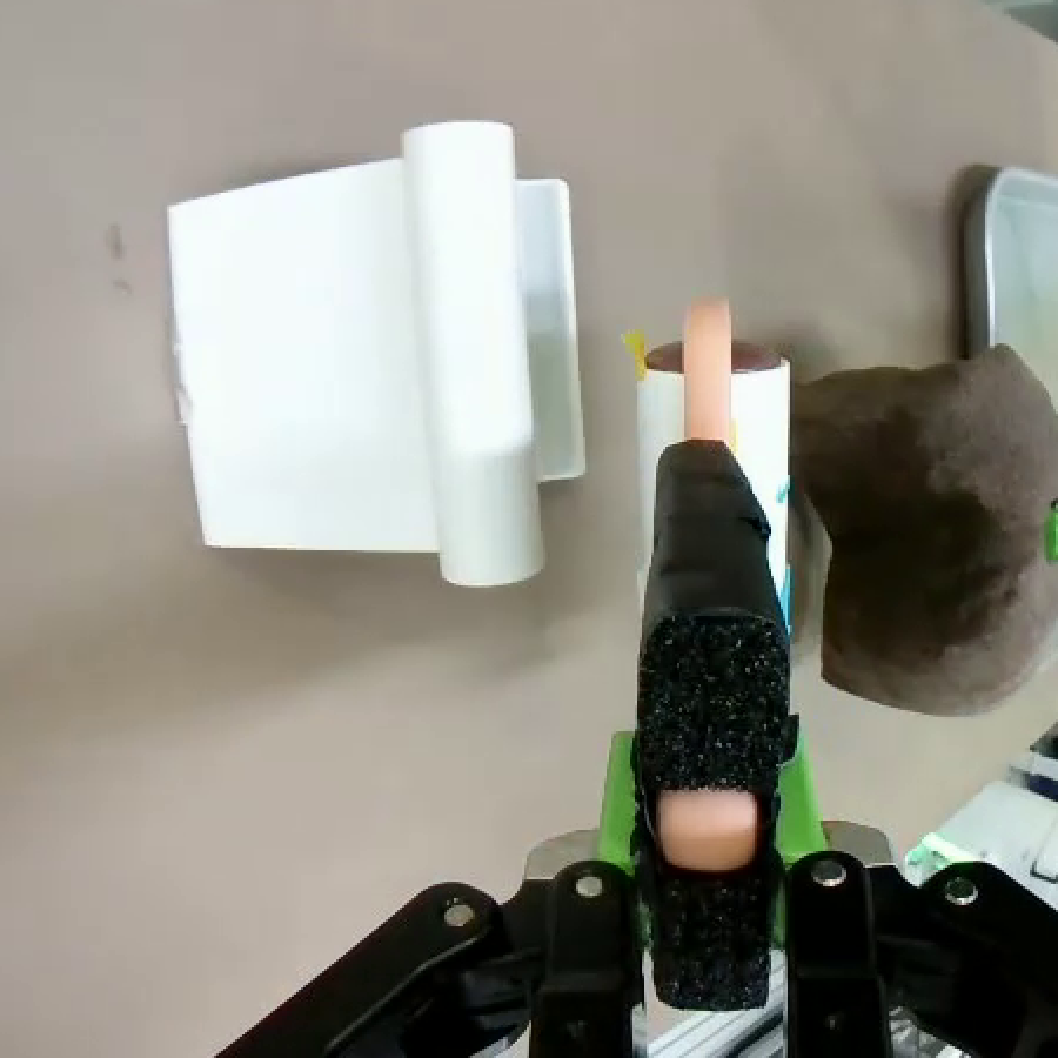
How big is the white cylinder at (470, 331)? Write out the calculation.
Physical size ~ 10.7 cm
Opposite edges: (456, 122), (489, 584)
Size in pixels = sqrt((489 - 456)**2 + (584 - 122)**2) = 463 px
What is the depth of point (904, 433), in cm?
32.5
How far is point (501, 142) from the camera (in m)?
0.18
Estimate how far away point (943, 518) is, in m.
0.33
